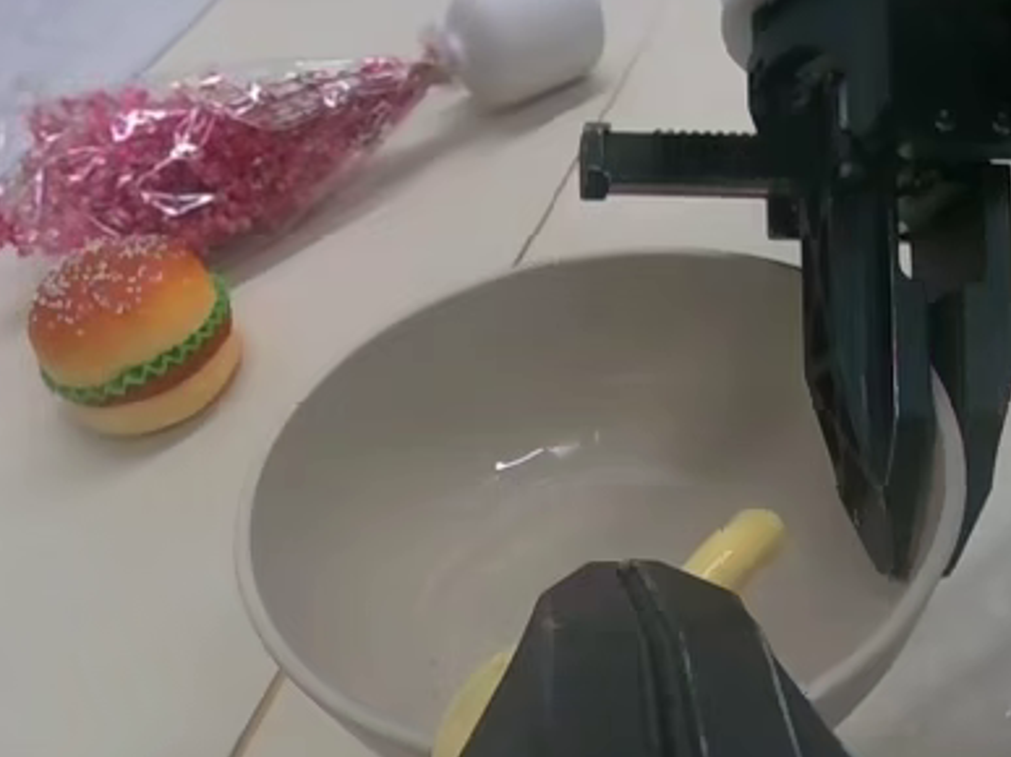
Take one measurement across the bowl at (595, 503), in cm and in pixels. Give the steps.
Physical span ≈ 13.9 cm
Opposite edges: (238, 546), (962, 459)
Span in the image = √((962 - 238)² + (546 - 459)²) = 729 px
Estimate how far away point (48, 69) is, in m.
0.666
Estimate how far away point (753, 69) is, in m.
0.208
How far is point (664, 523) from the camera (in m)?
0.236
